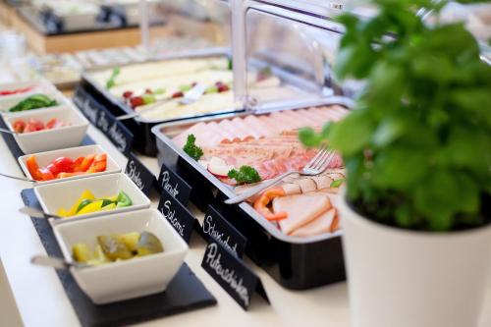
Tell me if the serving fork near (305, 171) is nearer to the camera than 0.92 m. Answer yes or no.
no

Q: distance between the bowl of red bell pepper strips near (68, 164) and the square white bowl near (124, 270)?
around 0.42 m

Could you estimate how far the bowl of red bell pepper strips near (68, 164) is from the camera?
around 1.58 m

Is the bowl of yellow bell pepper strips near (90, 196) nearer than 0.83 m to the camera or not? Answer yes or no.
no

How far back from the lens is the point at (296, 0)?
around 1.52 m

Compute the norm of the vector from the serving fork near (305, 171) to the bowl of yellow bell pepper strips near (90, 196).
around 0.30 m

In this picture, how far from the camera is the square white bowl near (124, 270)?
around 1.20 m

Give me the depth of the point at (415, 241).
around 1.01 m

